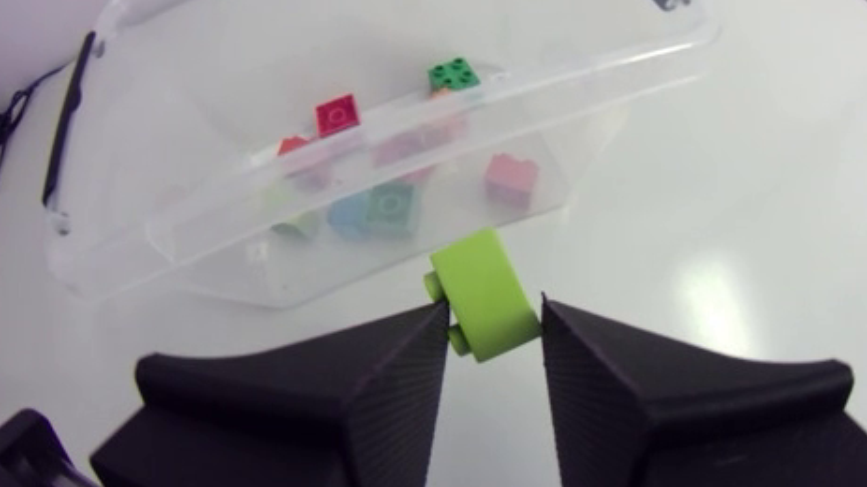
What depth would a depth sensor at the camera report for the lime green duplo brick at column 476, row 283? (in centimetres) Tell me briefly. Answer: The depth of the lime green duplo brick at column 476, row 283 is 11.1 centimeters.
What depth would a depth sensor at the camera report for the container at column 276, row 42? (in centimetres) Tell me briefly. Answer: The depth of the container at column 276, row 42 is 24.2 centimeters.
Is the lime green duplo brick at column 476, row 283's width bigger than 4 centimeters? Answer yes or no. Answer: No
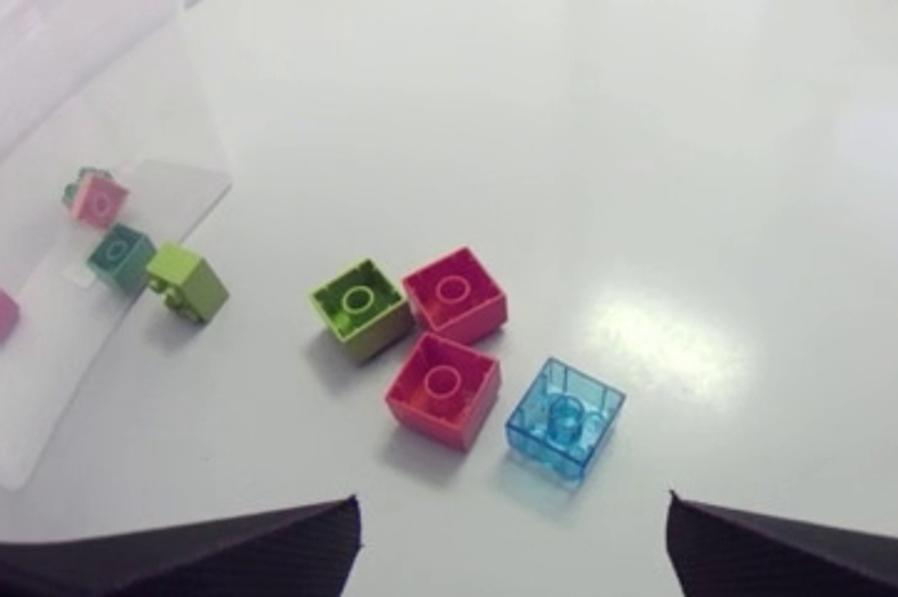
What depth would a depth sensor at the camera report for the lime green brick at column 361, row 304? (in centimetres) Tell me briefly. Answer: The depth of the lime green brick at column 361, row 304 is 23.3 centimeters.
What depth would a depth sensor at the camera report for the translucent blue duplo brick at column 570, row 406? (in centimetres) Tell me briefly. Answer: The depth of the translucent blue duplo brick at column 570, row 406 is 19.9 centimeters.
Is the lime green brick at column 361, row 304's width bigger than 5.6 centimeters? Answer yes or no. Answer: No
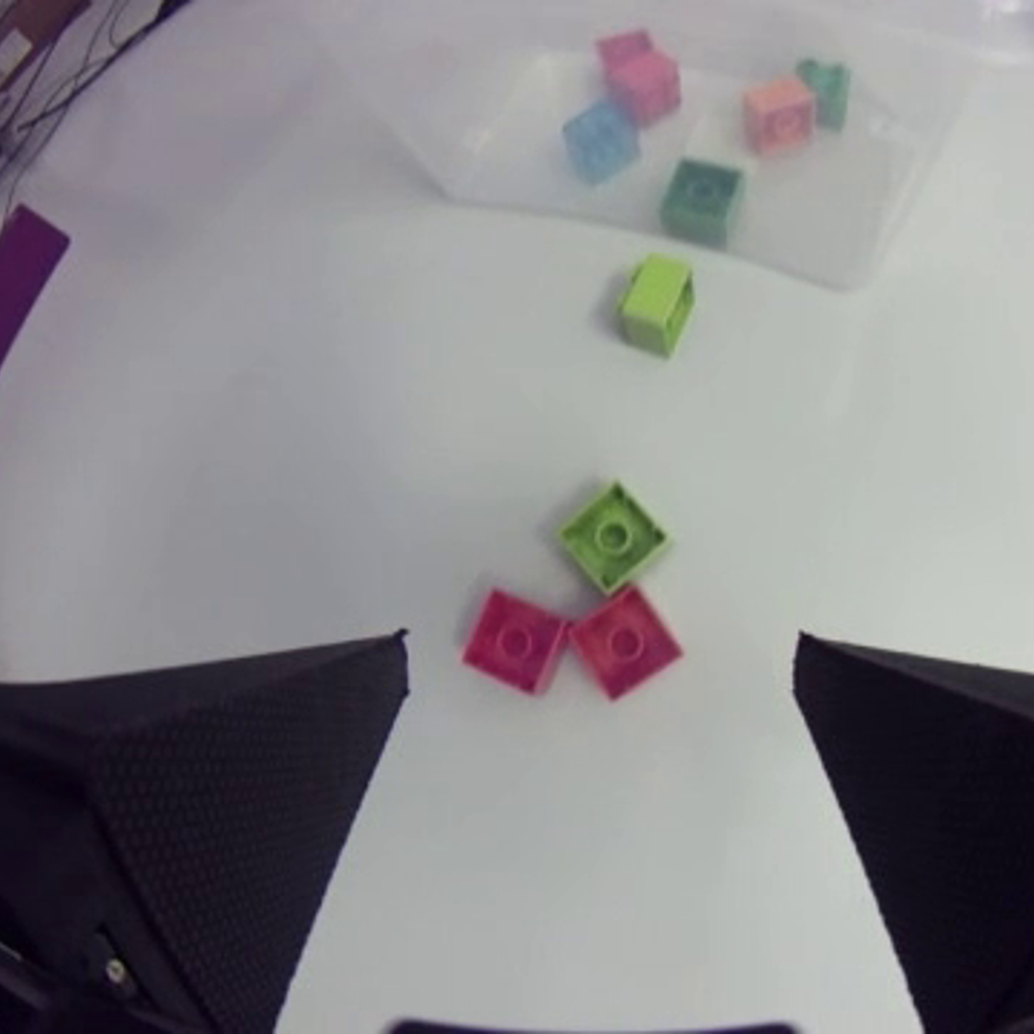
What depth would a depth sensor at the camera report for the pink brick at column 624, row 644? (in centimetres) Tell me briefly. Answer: The depth of the pink brick at column 624, row 644 is 23.6 centimeters.
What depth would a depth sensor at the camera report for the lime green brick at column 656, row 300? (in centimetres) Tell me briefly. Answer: The depth of the lime green brick at column 656, row 300 is 25.5 centimeters.
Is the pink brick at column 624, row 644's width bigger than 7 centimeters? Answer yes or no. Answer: No
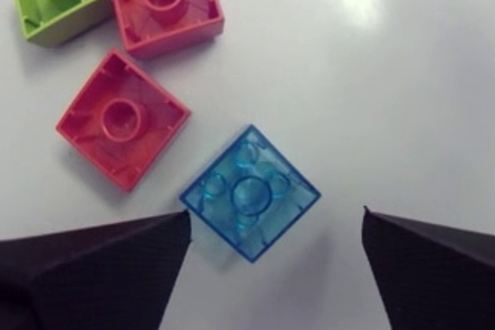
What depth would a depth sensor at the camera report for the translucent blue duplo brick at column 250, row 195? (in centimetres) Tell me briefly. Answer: The depth of the translucent blue duplo brick at column 250, row 195 is 10.5 centimeters.
